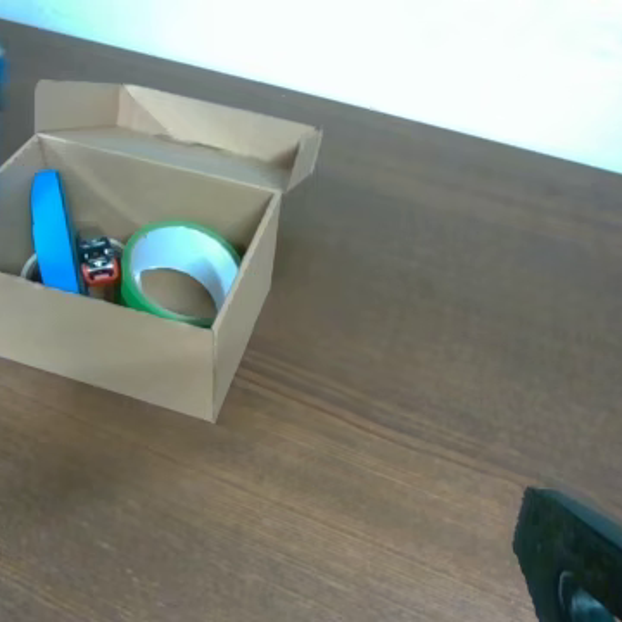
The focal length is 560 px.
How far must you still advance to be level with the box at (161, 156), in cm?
37.0 cm
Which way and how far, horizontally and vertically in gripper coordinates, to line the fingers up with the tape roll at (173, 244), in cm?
left 6.2 cm; down 5.8 cm
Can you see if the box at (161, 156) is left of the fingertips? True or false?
true
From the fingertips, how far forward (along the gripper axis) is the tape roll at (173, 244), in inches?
12.8 in
